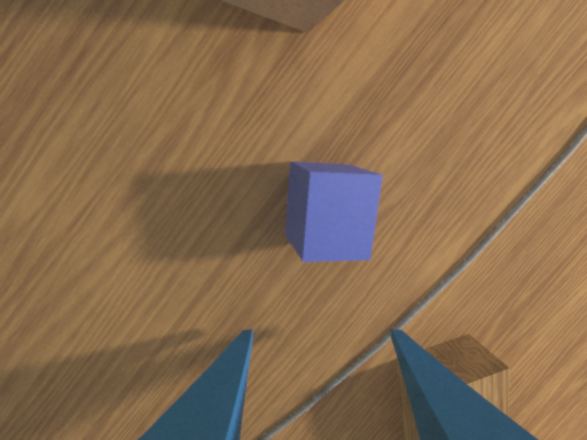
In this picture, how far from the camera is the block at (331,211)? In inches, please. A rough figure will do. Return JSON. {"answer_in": 4}
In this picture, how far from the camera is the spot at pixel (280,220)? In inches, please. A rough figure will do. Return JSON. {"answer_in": 5}
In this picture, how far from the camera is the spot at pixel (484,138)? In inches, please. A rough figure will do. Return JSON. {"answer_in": 6}
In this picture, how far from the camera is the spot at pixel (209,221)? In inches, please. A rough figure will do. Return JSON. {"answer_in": 5}
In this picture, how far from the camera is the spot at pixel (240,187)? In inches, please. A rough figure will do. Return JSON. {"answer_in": 5}
